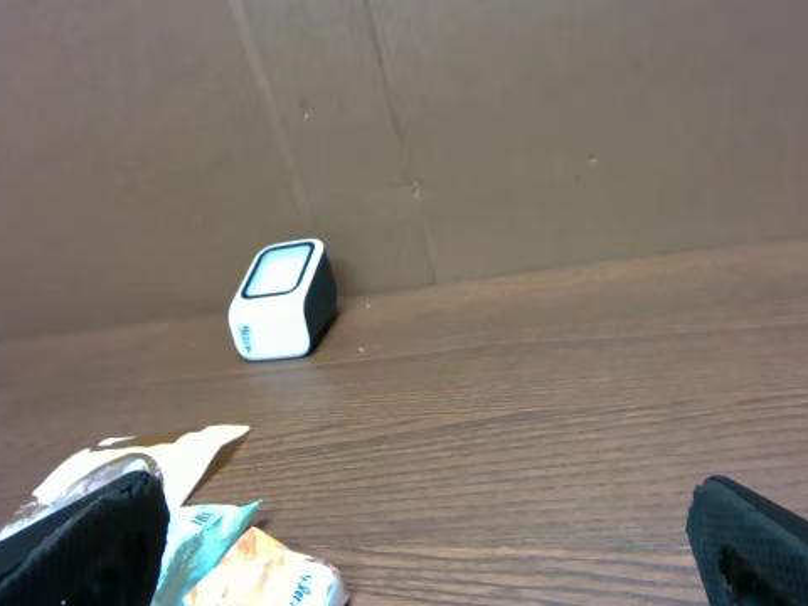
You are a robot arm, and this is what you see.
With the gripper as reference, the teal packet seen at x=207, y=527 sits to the left.
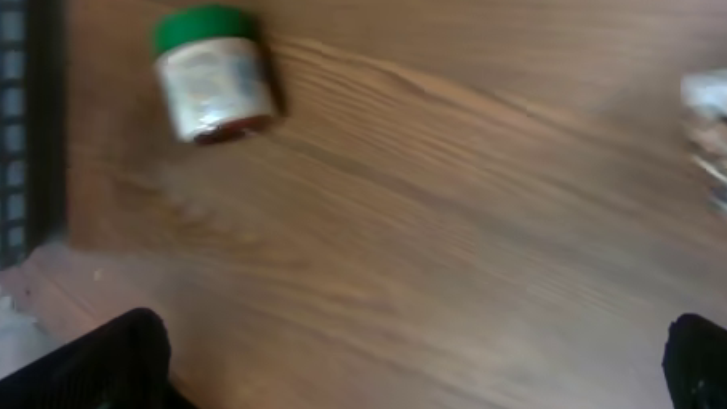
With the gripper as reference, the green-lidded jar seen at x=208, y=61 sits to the left.
